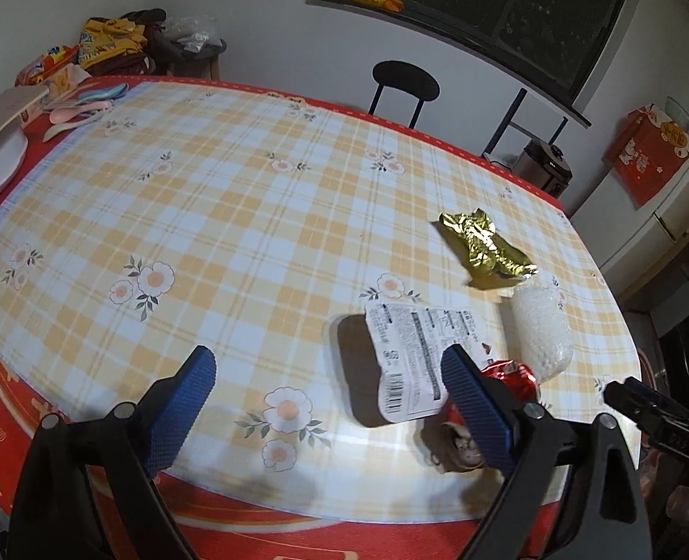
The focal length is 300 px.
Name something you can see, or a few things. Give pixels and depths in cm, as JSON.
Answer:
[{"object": "counter", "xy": [243, 209], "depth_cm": 32.3}, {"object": "white printed label", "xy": [406, 359], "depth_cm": 23.3}]

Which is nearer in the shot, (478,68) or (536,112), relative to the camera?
(478,68)

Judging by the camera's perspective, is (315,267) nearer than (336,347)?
No

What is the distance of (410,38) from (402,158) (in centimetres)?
93.3

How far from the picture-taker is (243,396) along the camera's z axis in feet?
0.716

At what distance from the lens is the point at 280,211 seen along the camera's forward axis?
0.335 meters

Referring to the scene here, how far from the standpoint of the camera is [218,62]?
94.5 cm

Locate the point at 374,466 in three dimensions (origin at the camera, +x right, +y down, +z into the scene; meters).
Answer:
(0.027, 0.154, 0.212)

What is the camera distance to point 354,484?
200mm

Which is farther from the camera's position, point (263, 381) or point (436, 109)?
point (436, 109)

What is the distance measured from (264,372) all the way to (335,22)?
1.286 m

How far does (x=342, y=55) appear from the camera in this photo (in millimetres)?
1006

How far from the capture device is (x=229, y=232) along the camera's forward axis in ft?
0.987

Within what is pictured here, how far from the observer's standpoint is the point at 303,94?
3.799ft

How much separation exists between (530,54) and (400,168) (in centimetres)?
142.1

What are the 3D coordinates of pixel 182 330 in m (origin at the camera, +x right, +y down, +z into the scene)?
(-0.140, 0.046, 0.231)

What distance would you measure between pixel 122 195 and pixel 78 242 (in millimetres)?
85

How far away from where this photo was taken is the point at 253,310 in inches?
10.28
